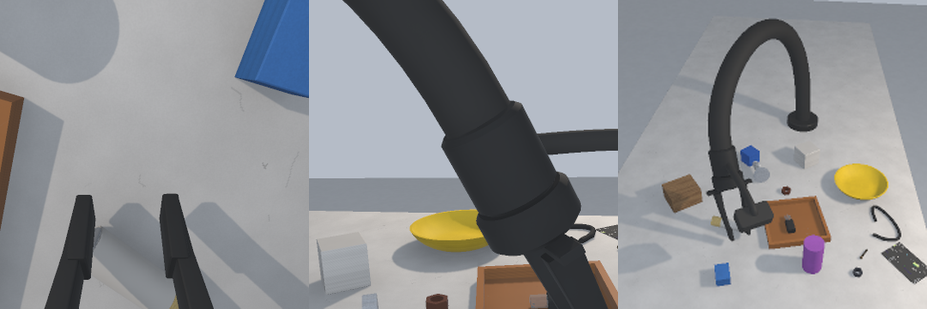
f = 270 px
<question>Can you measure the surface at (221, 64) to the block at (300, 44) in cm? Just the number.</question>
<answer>2.9</answer>
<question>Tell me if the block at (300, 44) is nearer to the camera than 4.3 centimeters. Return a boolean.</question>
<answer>False</answer>
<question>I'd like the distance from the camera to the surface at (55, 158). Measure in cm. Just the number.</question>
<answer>12.3</answer>
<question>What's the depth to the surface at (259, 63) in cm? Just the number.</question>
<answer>10.2</answer>
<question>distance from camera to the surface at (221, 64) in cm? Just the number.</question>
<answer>11.8</answer>
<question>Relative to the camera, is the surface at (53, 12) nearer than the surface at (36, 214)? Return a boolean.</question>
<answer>True</answer>
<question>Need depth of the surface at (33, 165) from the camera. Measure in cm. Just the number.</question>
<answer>12.3</answer>
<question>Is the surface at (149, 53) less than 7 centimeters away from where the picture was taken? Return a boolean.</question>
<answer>False</answer>
